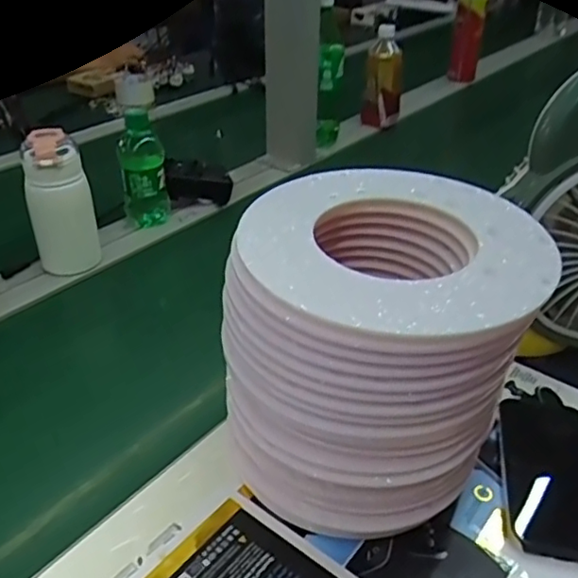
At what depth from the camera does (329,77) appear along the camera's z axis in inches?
44.56

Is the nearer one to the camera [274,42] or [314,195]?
[314,195]

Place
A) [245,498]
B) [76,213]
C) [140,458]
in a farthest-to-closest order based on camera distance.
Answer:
[140,458] → [76,213] → [245,498]

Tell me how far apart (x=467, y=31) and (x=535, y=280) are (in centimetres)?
147.9

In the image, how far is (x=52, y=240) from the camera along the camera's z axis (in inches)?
30.31

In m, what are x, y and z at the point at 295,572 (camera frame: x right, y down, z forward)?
(0.004, 0.200, 0.434)

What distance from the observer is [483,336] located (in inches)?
12.46

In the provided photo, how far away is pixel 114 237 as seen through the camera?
859 mm

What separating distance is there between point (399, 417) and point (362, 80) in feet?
3.576

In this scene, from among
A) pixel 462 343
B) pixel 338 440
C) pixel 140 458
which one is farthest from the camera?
pixel 140 458

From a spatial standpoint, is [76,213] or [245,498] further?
[76,213]

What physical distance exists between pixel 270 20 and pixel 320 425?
843 mm

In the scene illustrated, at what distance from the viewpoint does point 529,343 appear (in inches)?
25.38

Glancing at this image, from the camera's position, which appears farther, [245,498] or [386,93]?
[386,93]

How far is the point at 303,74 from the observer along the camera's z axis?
104.5cm

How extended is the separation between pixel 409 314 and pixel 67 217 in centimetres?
54.0

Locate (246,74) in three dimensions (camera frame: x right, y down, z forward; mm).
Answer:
(-115, -575, 1643)

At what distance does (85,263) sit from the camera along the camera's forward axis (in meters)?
0.791

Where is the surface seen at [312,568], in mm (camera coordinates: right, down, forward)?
(17, 200, 440)

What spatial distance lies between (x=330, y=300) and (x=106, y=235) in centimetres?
58.1

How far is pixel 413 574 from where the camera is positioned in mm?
437

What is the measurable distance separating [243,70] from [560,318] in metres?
1.236

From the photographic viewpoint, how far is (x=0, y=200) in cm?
73.5
